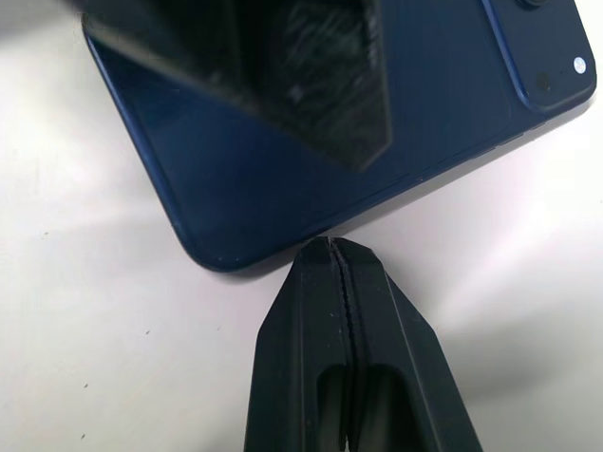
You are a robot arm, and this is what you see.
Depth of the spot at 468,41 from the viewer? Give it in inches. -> 4 in.
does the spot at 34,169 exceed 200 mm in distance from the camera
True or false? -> False.
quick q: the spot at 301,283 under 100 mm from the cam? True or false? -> True.
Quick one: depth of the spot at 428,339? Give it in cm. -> 6 cm.
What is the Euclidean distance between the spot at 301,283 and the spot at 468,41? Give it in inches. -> 4 in.
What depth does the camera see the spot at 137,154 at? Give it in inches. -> 4 in.
